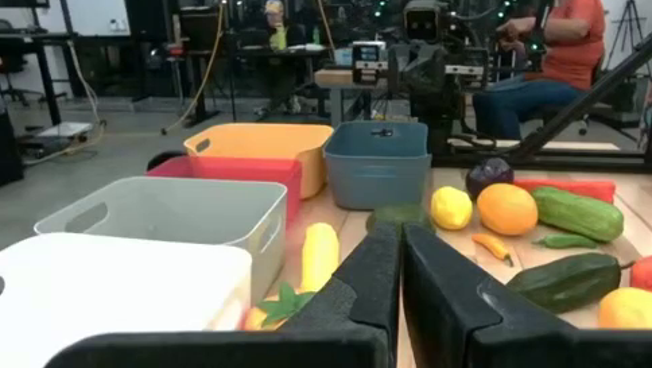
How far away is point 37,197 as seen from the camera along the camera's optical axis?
3.110 m

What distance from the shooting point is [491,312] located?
62 mm

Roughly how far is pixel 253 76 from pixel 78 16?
1.794m

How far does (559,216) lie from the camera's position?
1.629 feet

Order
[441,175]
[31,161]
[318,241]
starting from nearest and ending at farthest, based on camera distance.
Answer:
[318,241] < [441,175] < [31,161]

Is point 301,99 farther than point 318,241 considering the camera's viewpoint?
Yes

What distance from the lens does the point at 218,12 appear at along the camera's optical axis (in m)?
4.034

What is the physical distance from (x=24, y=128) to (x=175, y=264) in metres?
4.834

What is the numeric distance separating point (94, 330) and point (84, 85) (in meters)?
5.242

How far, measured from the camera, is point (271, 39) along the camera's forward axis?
3.972 metres

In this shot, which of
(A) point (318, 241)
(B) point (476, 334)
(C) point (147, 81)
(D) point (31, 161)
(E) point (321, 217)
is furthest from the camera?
(C) point (147, 81)

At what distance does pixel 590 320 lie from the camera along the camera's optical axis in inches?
14.00

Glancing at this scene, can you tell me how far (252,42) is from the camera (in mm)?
4072

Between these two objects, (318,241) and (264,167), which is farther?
(264,167)

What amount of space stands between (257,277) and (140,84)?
5.056m

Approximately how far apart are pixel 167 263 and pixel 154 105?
535.8 cm

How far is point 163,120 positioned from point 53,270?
5025 mm

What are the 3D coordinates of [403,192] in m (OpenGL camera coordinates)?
(0.101, -0.010, -0.562)

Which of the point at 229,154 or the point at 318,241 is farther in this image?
the point at 229,154

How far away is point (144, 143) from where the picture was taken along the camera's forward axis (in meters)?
4.265

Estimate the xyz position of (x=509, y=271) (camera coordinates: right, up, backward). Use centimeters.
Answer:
(18.6, -8.9, -43.2)

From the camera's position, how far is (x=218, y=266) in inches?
13.41

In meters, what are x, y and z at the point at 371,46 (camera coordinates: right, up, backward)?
(0.063, 0.192, -0.600)
